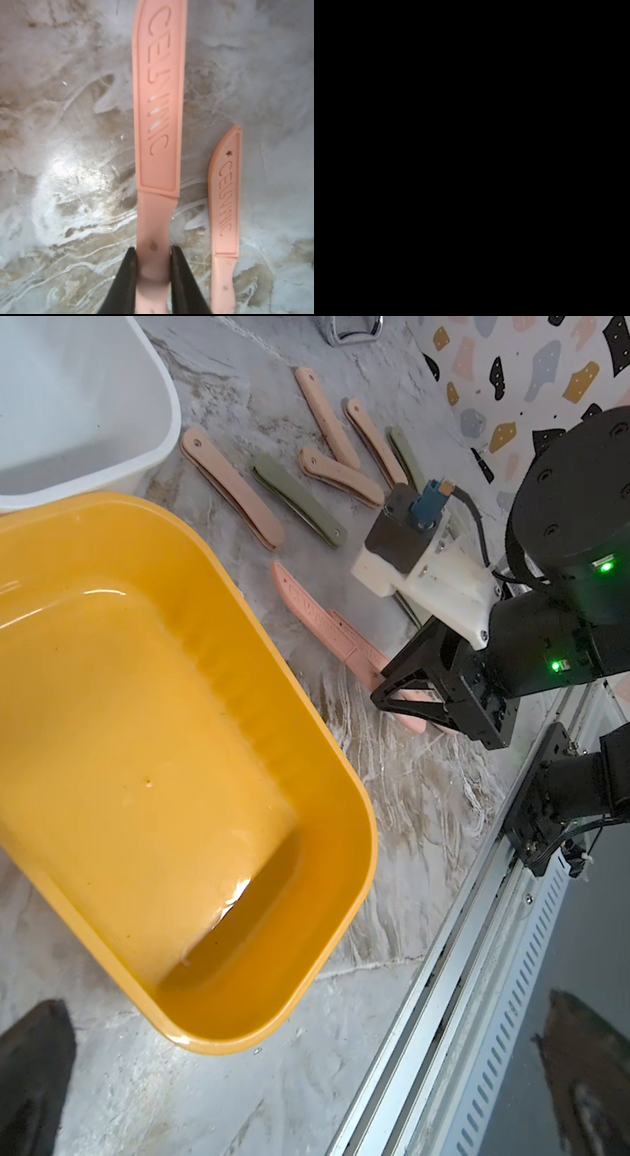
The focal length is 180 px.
Q1. Which is further into the scene, the long pink fruit knife seen at (159, 108) or the shorter pink knife seen at (226, 195)?
A1. shorter pink knife

Q2. How far from the camera would you say point (79, 87) is in centimeters?
A2. 9.3

Q3. Distance of point (54, 285) from the lens in centimeters?
A3. 13.5

